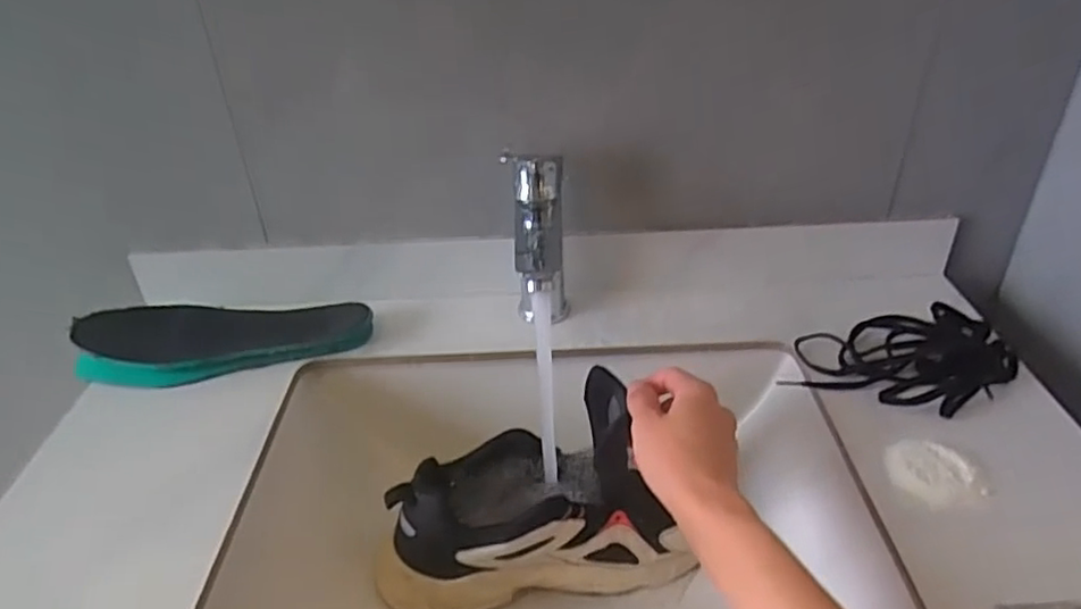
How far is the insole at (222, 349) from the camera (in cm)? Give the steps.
Edges: (73, 343), (372, 330)
Real size ≈ 27.3 cm
Size in the image = √((372 − 73)² + (343 − 330)²) = 299 px
Focal length ≈ 720 px
Distance = focal length × real size / size in the image = 720 × 27.3 / 299 = 65.7 cm
